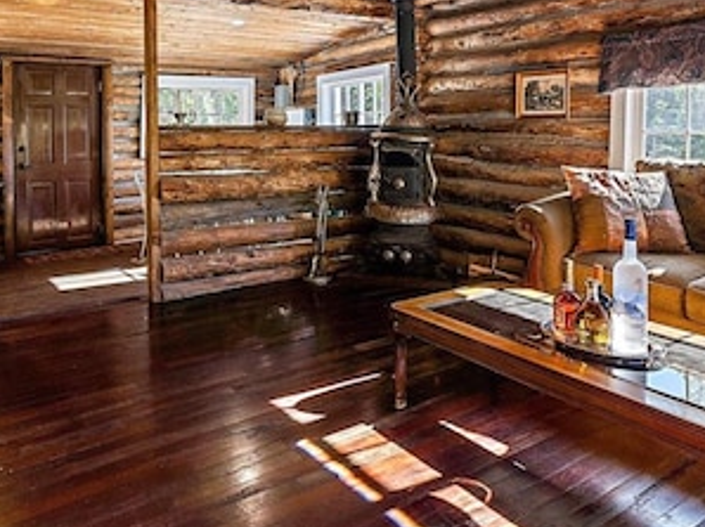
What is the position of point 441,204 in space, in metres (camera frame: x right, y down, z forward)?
(0.84, -0.60, 6.14)

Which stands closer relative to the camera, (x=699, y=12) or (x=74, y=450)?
(x=74, y=450)

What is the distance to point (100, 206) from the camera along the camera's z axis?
773cm

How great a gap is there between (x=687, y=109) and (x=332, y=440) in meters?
3.38

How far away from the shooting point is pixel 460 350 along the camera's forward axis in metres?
2.77

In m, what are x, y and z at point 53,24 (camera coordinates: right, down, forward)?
(-3.05, -2.45, 6.16)

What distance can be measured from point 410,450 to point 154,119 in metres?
3.38

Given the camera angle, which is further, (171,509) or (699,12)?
(699,12)

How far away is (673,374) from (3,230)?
22.7ft

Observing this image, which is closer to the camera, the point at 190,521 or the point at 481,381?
the point at 190,521

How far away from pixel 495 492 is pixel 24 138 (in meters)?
6.54

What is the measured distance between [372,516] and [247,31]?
20.1 ft

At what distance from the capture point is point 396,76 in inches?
231

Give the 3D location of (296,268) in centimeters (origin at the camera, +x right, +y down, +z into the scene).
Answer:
(-51, 0, 585)

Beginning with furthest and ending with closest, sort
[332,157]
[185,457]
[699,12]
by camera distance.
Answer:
1. [332,157]
2. [699,12]
3. [185,457]

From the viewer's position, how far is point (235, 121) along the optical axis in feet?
29.3

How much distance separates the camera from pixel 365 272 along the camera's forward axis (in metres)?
6.08

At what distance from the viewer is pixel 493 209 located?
5.62 m

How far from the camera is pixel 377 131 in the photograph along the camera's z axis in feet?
17.9

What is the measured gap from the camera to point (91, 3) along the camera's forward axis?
564 cm

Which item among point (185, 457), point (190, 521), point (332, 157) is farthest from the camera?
point (332, 157)

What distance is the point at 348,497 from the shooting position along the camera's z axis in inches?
98.4

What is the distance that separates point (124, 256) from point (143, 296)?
79.2 inches
